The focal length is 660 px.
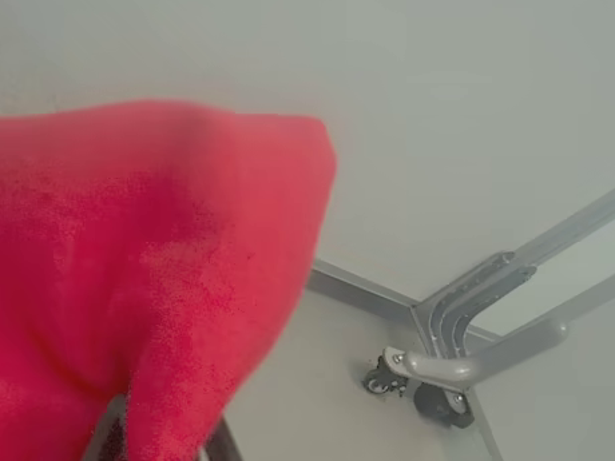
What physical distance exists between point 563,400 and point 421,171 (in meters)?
0.357

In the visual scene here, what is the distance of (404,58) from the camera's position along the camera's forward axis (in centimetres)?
78.3

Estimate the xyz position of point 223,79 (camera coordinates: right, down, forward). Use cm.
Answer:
(-9.1, -15.7, 73.0)

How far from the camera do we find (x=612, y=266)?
111.0cm

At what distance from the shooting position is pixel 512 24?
792 mm

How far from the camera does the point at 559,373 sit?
96.9 centimetres

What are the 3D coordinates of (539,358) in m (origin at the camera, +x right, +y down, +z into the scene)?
(0.315, 0.183, 0.995)

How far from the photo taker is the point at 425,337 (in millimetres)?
1150

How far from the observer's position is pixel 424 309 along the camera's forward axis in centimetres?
116.5

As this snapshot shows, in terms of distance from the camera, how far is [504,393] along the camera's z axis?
3.293ft

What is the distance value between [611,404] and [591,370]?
52 millimetres

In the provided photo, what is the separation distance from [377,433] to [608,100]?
0.509 m

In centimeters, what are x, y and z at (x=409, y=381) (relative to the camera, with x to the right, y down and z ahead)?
(15.5, 23.4, 105.8)

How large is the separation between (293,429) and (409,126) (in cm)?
39.7

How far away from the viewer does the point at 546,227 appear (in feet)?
3.636

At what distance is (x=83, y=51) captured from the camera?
653 mm
